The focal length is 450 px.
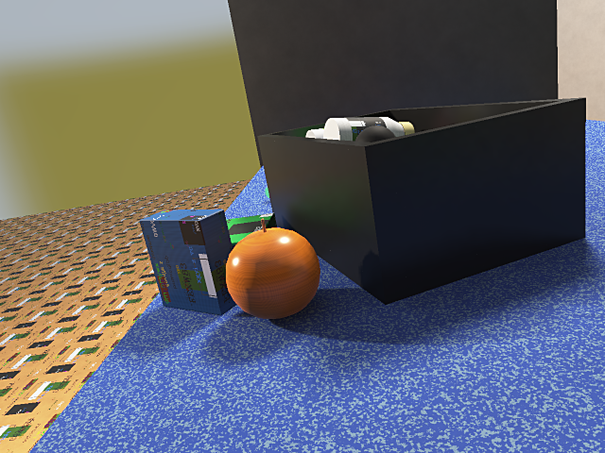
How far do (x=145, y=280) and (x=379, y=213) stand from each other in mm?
2320

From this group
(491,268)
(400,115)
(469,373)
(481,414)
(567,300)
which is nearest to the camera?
(481,414)

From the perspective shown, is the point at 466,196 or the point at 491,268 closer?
the point at 466,196

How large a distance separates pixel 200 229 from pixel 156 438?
15.5 cm

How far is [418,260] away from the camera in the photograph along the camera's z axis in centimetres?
34.2

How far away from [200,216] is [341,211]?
11.4cm

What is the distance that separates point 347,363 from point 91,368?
5.326 feet

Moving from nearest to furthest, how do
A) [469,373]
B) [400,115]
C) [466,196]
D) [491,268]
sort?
[469,373] < [466,196] < [491,268] < [400,115]

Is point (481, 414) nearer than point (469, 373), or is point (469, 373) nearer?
point (481, 414)

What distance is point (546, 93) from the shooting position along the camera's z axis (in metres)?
1.150

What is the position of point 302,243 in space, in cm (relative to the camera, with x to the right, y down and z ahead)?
(0.0, 1.3, 33.4)

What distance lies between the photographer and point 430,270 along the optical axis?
34.7 cm

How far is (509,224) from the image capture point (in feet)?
1.194

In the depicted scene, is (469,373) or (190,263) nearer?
(469,373)

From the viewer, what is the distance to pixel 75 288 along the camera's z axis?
2515 millimetres

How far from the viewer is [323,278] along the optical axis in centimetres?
40.8

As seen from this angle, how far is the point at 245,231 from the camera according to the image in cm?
50.6

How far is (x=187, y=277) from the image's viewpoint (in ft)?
1.236

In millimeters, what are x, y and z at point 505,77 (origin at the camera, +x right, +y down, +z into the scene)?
(513, -376, 1143)

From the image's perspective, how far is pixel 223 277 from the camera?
1.217 ft

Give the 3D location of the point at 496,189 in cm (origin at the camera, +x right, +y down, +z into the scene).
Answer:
(15.1, -2.9, 35.2)

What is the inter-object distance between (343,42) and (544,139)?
0.877 m

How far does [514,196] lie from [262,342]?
0.746 ft
